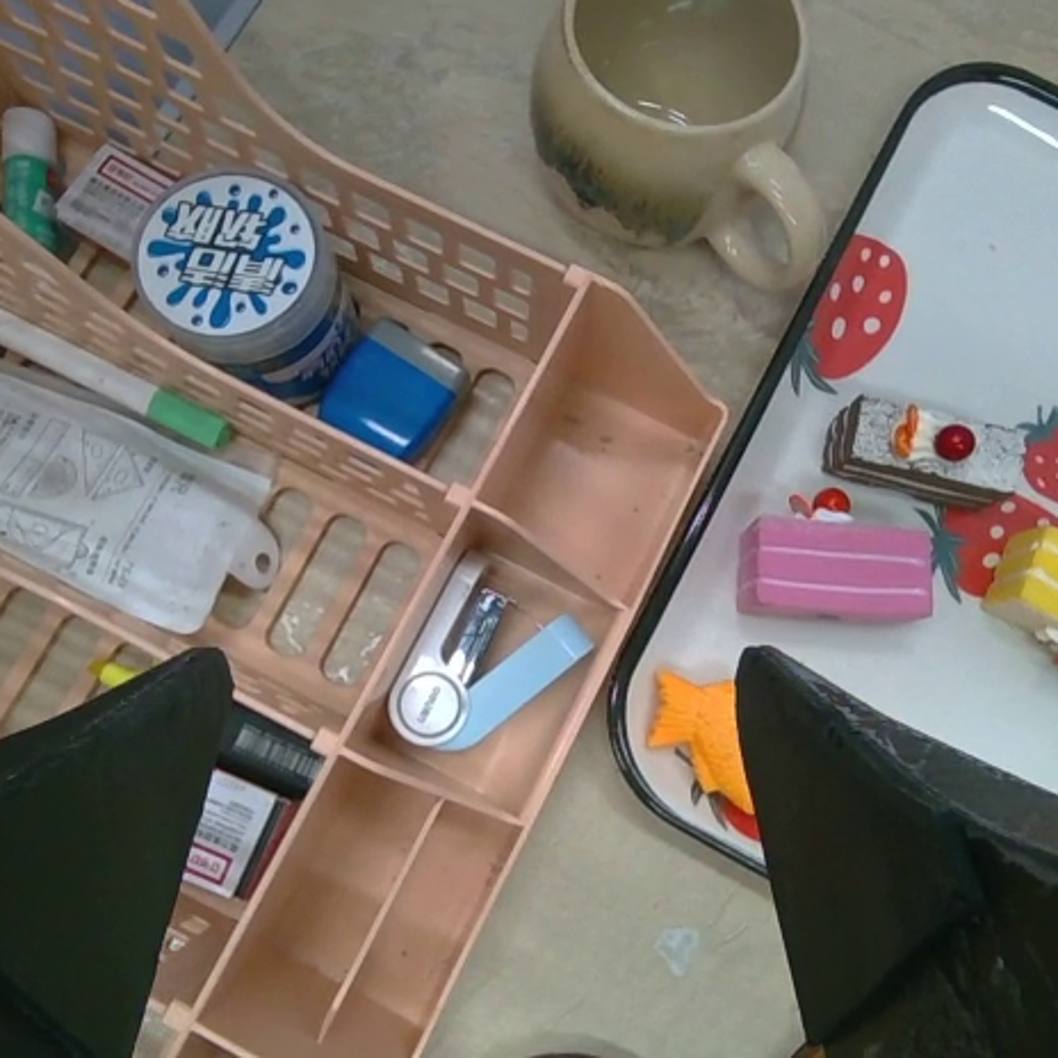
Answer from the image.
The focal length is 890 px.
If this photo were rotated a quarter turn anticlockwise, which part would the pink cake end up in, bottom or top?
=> top
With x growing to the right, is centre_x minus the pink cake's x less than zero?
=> yes
